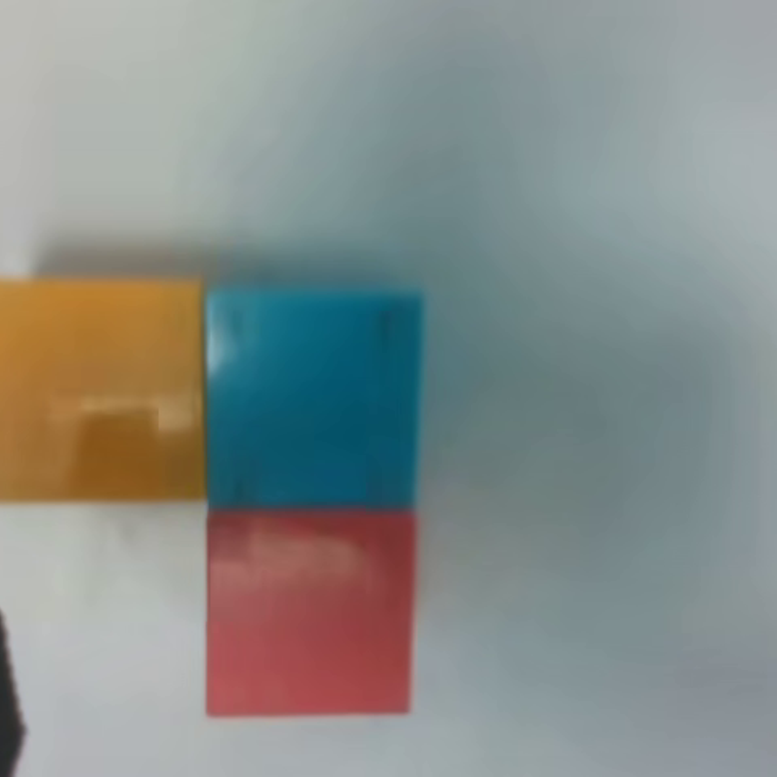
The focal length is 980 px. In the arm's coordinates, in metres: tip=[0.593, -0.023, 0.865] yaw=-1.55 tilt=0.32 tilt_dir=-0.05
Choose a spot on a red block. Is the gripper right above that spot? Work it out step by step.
Red block: at (309, 586)
Spot straight below the gripper: (360, 517)
Gap right in the picture ≈ -0.009 m
Gap up in the picture ≈ -0.014 m
Picture right, in the arm's axes = (cos(yaw), sin(yaw)) = (cos(-1.55), sin(-1.55)) = (0.021, -1.000)
Picture up, in the arm's axes = (-sin(yaw), cos(yaw)) = (1.000, 0.021)
Move = gap right · picture right + gap up · picture up = -0.009 · (0.021, -1.000) + (-0.014) · (1.000, 0.021) = (-0.014, 0.009) m
Goal = tip + move = (0.593, -0.023) + (-0.014, 0.009) = (0.579, -0.014) m
Length of the move = √((-0.014)² + 0.009²) = 0.017 m
Lined up (within 0.02 m)? 0.017 < 0.02, so yes
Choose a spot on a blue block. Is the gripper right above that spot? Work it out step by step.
Blue block: at (313, 368)
Spot straight below the gripper: (360, 517)
Gap right in the picture ≈ -0.009 m
Gap up in the picture ≈ 0.029 m
Picture right, in the arm's axes = (cos(yaw), sin(yaw)) = (cos(-1.55), sin(-1.55)) = (0.021, -1.000)
Picture up, in the arm's axes = (-sin(yaw), cos(yaw)) = (1.000, 0.021)
Move = gap right · picture right + gap up · picture up = -0.009 · (0.021, -1.000) + 0.029 · (1.000, 0.021) = (0.029, 0.010) m
Goal = tip + move = (0.593, -0.023) + (0.029, 0.010) = (0.622, -0.013) m
Length of the move = √(0.029² + 0.010²) = 0.031 m
Lined up (within 0.02 m)? 0.031 ≥ 0.02, so no
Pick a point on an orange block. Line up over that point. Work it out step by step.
Orange block: at (91, 365)
Spot straight below the gripper: (360, 517)
Gap right in the picture ≈ -0.050 m
Gap up in the picture ≈ 0.029 m
Picture right, in the arm's axes = (cos(yaw), sin(yaw)) = (cos(-1.55), sin(-1.55)) = (0.021, -1.000)
Picture up, in the arm's axes = (-sin(yaw), cos(yaw)) = (1.000, 0.021)
Move = gap right · picture right + gap up · picture up = -0.050 · (0.021, -1.000) + 0.029 · (1.000, 0.021) = (0.028, 0.051) m
Goal = tip + move = (0.593, -0.023) + (0.028, 0.051) = (0.621, 0.028) m
Length of the move = √(0.028² + 0.051²) = 0.058 m
Lined up to begin with (within 0.02 m)? 0.058 ≥ 0.02, so no
